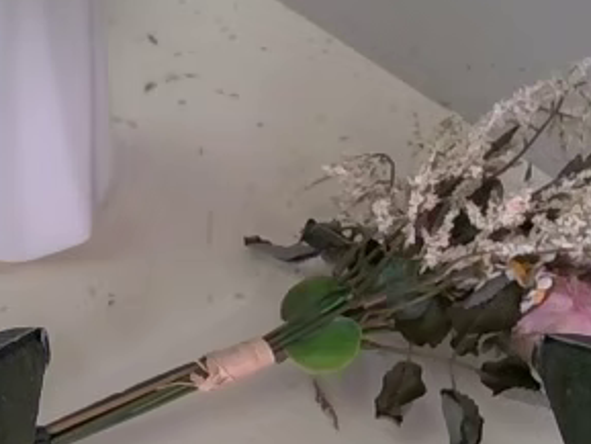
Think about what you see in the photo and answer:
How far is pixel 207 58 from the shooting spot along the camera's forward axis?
0.418 metres

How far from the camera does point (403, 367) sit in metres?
0.281

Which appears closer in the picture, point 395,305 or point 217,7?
point 395,305

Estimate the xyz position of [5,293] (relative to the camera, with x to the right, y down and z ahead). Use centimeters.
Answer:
(-10.8, 2.7, 29.2)

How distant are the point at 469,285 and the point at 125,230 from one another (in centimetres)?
13.8

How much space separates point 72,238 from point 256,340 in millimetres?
79

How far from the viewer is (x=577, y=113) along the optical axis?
34.8cm

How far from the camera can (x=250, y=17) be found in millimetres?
451

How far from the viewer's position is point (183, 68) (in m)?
0.407

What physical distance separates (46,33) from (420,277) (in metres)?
0.149

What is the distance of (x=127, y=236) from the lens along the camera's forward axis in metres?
0.326

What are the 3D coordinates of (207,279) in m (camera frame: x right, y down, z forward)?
(-0.035, 0.023, 0.324)

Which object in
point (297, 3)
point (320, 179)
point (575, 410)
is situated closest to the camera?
point (575, 410)

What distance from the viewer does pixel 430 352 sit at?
0.286 m

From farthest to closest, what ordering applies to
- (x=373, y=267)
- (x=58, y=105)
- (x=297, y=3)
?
1. (x=297, y=3)
2. (x=373, y=267)
3. (x=58, y=105)

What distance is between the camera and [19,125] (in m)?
0.251

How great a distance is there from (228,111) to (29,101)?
158mm

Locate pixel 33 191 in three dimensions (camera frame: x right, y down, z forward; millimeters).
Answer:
(-89, -10, 269)

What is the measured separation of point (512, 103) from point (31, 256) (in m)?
0.192

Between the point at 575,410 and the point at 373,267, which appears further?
the point at 373,267

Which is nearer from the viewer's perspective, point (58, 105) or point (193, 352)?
point (58, 105)

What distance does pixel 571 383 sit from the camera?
100mm
